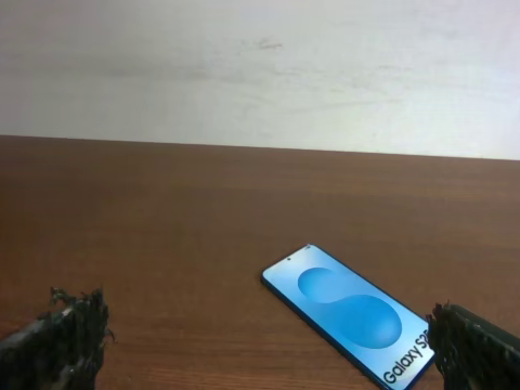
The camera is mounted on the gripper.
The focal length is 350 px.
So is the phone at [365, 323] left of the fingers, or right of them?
right
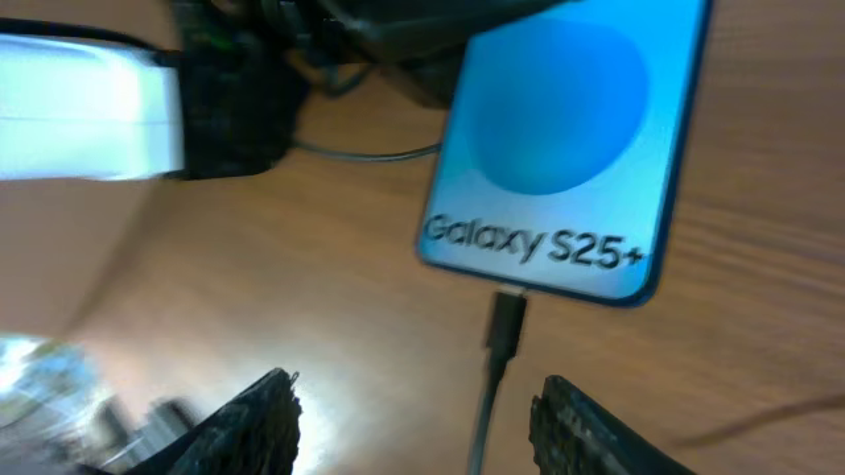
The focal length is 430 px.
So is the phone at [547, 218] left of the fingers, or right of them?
right
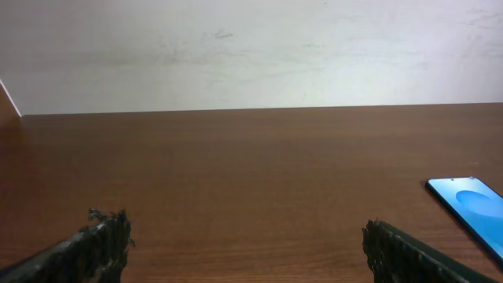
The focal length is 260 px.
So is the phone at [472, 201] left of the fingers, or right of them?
right
